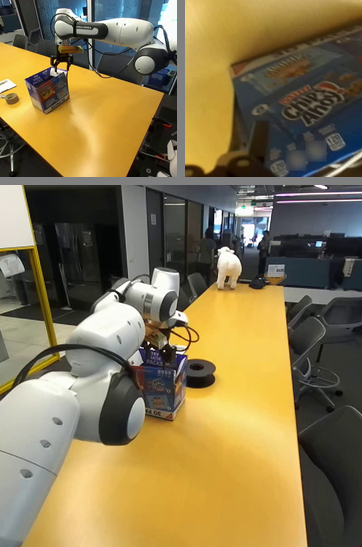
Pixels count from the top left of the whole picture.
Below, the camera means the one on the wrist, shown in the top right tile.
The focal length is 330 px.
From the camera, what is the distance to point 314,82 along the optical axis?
0.292 meters

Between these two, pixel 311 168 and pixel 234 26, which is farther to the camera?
pixel 234 26

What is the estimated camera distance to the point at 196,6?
0.384m

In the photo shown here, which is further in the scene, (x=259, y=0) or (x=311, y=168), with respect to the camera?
(x=259, y=0)

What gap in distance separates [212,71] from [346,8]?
18.4 cm

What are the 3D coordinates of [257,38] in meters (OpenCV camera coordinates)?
(-0.019, -0.062, 0.409)

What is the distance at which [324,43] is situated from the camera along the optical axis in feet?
1.229

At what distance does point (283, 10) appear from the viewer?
1.314ft

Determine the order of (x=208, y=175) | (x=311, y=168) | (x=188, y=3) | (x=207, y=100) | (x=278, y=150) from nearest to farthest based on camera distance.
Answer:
(x=208, y=175) → (x=311, y=168) → (x=278, y=150) → (x=188, y=3) → (x=207, y=100)

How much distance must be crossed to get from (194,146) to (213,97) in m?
0.076

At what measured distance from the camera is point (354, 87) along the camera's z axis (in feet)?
0.863

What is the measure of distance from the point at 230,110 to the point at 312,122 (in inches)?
8.48

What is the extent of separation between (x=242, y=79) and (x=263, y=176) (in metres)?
0.255

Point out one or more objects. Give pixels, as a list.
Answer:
- white rope (348, 166)

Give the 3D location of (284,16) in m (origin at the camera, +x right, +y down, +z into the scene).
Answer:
(0.014, -0.087, 0.403)

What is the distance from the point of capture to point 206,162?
0.463m

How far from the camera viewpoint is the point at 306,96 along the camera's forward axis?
276 mm

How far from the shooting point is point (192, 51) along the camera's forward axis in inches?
15.88
